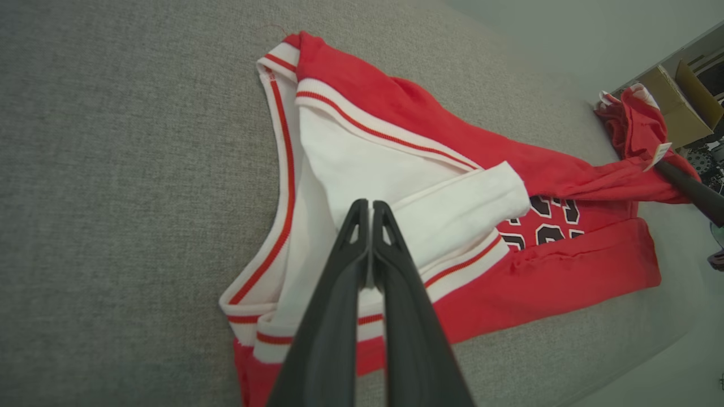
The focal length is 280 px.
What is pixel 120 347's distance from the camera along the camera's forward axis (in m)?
0.094

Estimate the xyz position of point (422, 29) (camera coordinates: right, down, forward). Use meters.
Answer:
(0.058, -0.161, 0.264)

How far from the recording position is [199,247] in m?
0.114

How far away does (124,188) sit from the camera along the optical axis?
10.8 cm

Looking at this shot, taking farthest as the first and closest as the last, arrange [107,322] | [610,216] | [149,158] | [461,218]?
[610,216], [461,218], [149,158], [107,322]

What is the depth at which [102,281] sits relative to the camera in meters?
0.096

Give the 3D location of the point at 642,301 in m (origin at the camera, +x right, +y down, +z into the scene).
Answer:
(0.293, 0.110, 0.273)

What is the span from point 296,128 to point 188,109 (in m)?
0.052

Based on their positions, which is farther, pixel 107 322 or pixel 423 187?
pixel 423 187

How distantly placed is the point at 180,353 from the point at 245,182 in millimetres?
73

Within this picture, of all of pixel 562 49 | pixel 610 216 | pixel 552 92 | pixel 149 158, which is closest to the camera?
pixel 149 158

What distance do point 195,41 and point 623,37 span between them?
107.7 centimetres

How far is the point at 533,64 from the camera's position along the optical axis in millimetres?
367

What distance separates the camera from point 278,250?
0.126 meters

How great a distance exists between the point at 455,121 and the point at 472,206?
0.080 m

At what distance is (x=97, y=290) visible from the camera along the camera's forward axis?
95 millimetres

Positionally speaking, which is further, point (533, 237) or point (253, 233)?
point (533, 237)

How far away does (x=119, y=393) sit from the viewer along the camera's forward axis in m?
0.091

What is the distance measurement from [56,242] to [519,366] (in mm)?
247

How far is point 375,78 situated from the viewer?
0.580 ft

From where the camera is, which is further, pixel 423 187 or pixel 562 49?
pixel 562 49

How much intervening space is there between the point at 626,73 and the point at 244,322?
1268mm

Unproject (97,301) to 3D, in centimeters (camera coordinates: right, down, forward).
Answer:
(-9.5, 3.8, 9.4)
